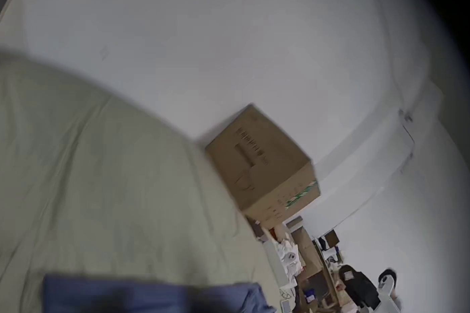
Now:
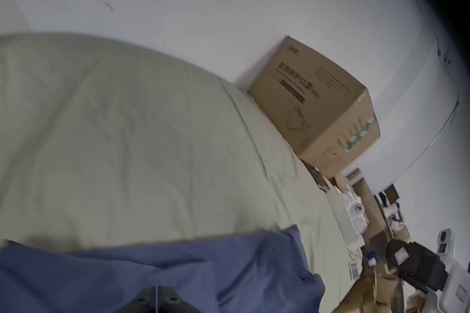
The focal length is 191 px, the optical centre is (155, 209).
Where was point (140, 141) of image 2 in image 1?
[128, 212]
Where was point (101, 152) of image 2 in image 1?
[103, 221]
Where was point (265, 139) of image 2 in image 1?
[214, 200]
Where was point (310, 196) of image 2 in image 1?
[247, 248]
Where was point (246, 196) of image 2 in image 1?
[196, 255]
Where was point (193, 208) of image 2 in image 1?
[161, 266]
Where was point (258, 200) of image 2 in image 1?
[204, 257]
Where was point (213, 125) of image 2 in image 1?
[177, 193]
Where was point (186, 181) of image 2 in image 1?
[157, 246]
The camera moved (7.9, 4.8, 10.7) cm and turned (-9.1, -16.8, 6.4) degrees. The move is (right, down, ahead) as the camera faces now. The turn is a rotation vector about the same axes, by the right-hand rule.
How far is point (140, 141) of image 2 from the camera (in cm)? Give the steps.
In image 1: (128, 212)
Lens distortion: small
Without the rotation = (128, 212) rotated by (9.1, 16.8, -6.4) degrees = (183, 181)
Parallax in x = 183 - 140 = 43 px
Pixels from centre = 183 - 155 = 28 px
Depth = (focal length · move right - pixels from centre · move ahead) / parallax = (191 · 7.9 - 28 · 10.7) / 43 = (1508.9 - 299.6) / 43 = 1209.3 / 43 = 28.1 cm
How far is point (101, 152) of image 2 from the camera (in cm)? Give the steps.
In image 1: (103, 221)
Lens distortion: small
Without the rotation = (103, 221) rotated by (9.1, 16.8, -6.4) degrees = (160, 193)
Parallax in x = 160 - 101 = 59 px
Pixels from centre = 160 - 155 = 5 px
Depth = (focal length · move right - pixels from centre · move ahead) / parallax = (191 · 7.9 - 5 · 10.7) / 59 = (1508.9 - 53.5) / 59 = 1455.4 / 59 = 24.7 cm
